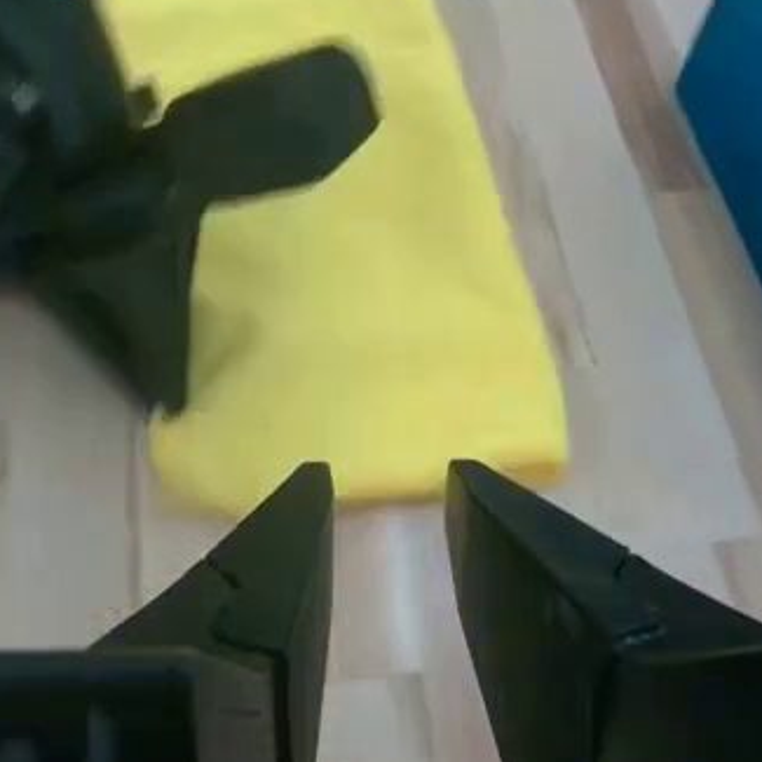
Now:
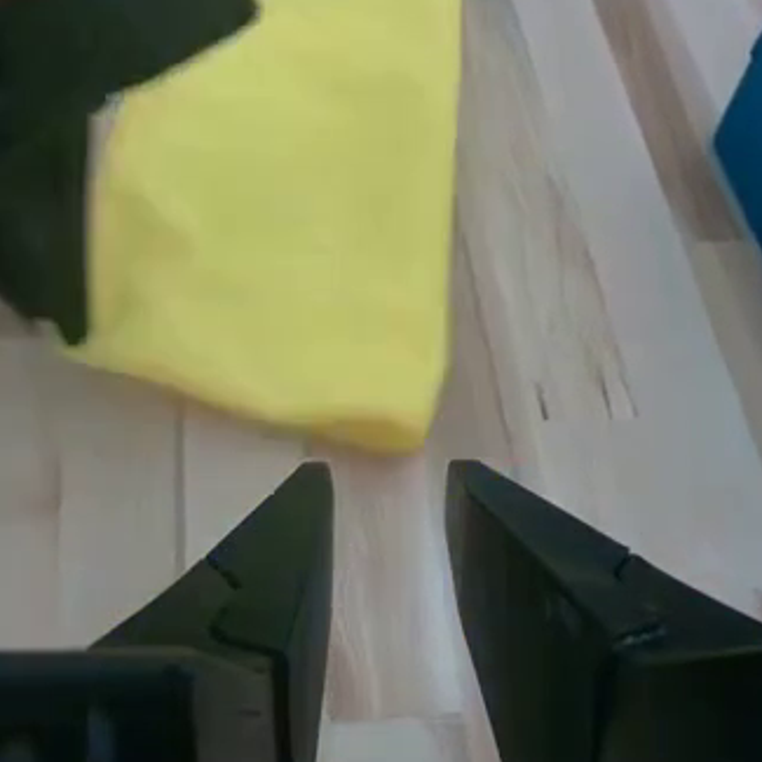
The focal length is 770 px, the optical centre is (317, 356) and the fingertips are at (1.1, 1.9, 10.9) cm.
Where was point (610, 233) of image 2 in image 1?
[571, 182]
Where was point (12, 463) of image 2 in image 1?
out of view
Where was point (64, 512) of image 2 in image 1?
[10, 485]
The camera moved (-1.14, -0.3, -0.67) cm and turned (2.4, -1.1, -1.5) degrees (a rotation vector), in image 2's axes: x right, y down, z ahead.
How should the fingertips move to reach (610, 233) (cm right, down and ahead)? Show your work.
Match in image 1: (571, 182)
Lens distortion: small
With the camera's turn undone = (571, 182) rotated by (-2.4, 1.1, 1.5) degrees = (589, 221)
Disparity in x = 589 - 610 = -21 px
Pixels from centre = 589 - 317 = 272 px
Depth = (focal length * move right - pixels from centre * move ahead) / disparity = (770 * (-1.14) - 272 * (-0.67)) / (-21) = (-877.8 - (-182.24)) / (-21) = -695.56 / (-21) = 33.1 cm
Right of the camera = (x - centre x) * depth / focal length = (610 - 317) * 33.1 / 770 = 12.6 cm
Down from the camera = (y - centre y) * depth / focal length = (233 - 356) * 33.1 / 770 = -5.3 cm
From the fingertips = (right, down, depth) - fingertips = (12.6, -5.3, 33.1) - (1.1, 1.9, 10.9) = (11.5, -7.2, 22.2) cm
Is that point where the fingertips would close? no
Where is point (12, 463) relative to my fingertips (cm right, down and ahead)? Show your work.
Match in image 1: out of view, so can't triangulate
Depth by eye ≈ 27.1 cm
Right of the camera = (x - centre x) * depth / focal length = (12 - 317) * 27.1 / 770 = -10.7 cm
Down from the camera = (y - centre y) * depth / focal length = (463 - 356) * 27.1 / 770 = 3.8 cm
From the fingertips = (right, down, depth) - fingertips = (-10.7, 3.8, 27.1) - (1.1, 1.9, 10.9) = (-11.8, 1.9, 16.2) cm
Is that point where the fingertips would close? no
